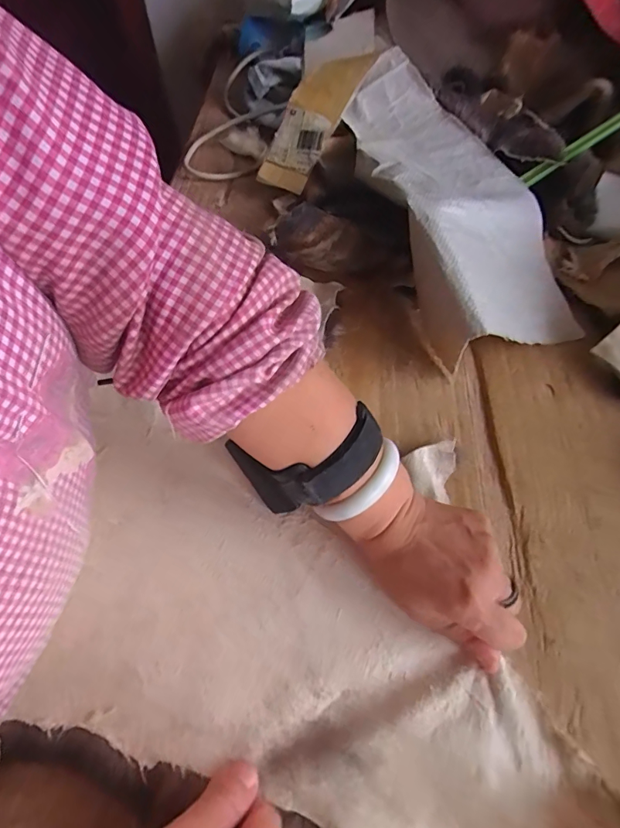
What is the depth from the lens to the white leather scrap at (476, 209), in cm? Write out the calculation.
Edge pixels: (396, 47), (502, 338)
Actual size across the line of sight ≈ 34.3 cm
Size in pixels = √((502 − 396)² + (338 − 47)²) = 310 px
Focal length ≈ 440 px
Distance from the camera = focal length × actual size / size in pixels = 440 × 34.3 / 310 = 48.7 cm
